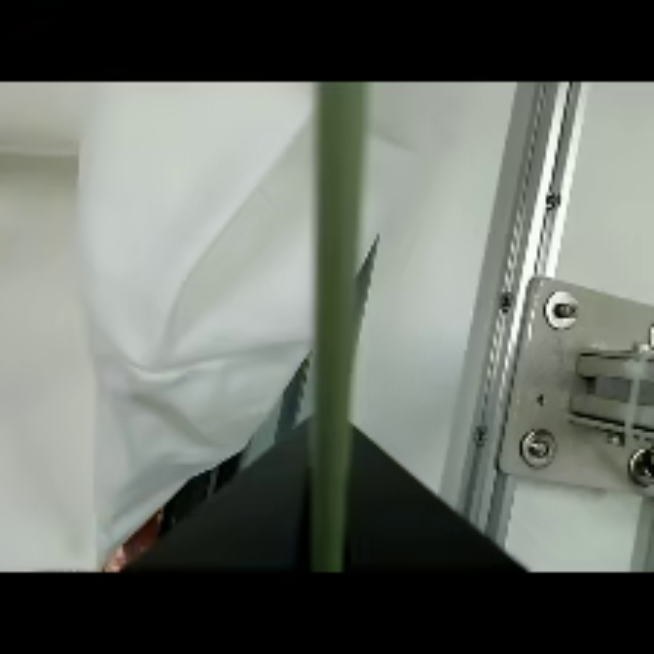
### How do pixel (x=299, y=229) and pixel (x=637, y=191) compare, which is closer to the camera?
pixel (x=299, y=229)

### How much farther from the viewer is pixel (x=547, y=518) than pixel (x=220, y=372)? (in centimetres) Digits only.
7.4

### What distance is there between pixel (x=637, y=191) and pixel (x=524, y=512)? (in centimetres) Digits only.
18.1

### How far is pixel (x=524, y=512) beyond pixel (x=24, y=258) as seen from the camera? (in centimetres) Digits only.
7.9

### Can you measure pixel (x=220, y=372) to pixel (x=547, y=518)? (in centimetres) Digits only.
19.7

### Give me the depth of pixel (x=255, y=100). (in centimetres) Digits only.
30.2

### Let me check the distance from pixel (x=24, y=258) to pixel (x=299, y=229). (in centimetres) Digits only.
11.5

